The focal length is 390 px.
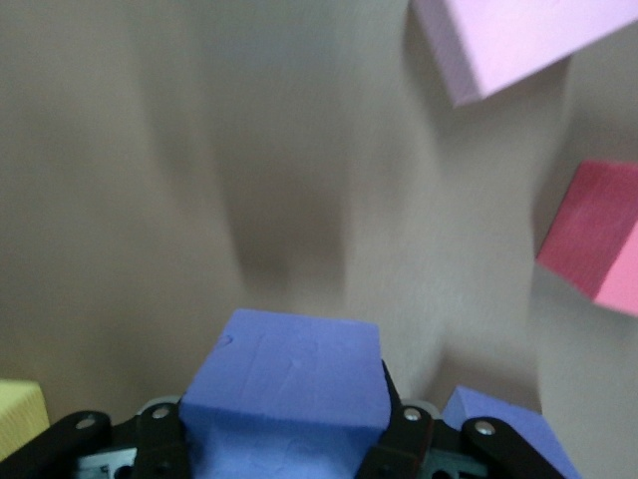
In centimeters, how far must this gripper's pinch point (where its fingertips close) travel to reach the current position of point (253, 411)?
6.3

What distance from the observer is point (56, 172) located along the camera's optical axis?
239 mm

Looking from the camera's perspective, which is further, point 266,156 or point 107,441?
point 266,156

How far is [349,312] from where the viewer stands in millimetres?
241

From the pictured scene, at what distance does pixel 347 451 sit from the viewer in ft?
0.338

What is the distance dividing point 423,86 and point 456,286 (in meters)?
0.115

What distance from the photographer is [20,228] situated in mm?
252

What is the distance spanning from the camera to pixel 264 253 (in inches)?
9.34

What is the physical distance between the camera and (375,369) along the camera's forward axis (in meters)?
0.128

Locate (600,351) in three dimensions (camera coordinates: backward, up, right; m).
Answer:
(-0.229, -0.065, 0.166)

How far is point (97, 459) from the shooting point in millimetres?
101

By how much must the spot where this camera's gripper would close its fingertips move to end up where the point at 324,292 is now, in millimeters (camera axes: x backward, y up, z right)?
(-75, 32, 12)

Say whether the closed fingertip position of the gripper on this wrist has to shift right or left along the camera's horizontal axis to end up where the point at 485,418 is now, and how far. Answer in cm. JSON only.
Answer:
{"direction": "right", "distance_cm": 5.7}

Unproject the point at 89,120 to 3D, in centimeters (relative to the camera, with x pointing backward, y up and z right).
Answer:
(-22.8, 7.3, -13.8)

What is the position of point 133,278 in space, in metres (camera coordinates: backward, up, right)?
(-0.252, -0.023, -0.124)

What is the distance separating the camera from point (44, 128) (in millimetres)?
232

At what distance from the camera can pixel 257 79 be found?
8.28 inches

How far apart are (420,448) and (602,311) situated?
0.189 meters

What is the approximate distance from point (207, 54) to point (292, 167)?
0.249 feet

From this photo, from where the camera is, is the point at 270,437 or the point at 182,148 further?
the point at 182,148

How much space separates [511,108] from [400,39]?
0.224 ft

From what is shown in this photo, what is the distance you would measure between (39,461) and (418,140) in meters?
0.200

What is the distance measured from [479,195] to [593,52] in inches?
3.36

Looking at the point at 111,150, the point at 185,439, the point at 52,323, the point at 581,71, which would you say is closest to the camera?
the point at 185,439

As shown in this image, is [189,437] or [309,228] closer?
[189,437]

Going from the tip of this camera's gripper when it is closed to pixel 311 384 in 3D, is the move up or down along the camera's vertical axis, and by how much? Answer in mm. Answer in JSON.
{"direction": "up", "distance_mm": 19}

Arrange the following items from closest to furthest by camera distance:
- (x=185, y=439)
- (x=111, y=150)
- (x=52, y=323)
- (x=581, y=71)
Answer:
(x=185, y=439), (x=581, y=71), (x=111, y=150), (x=52, y=323)
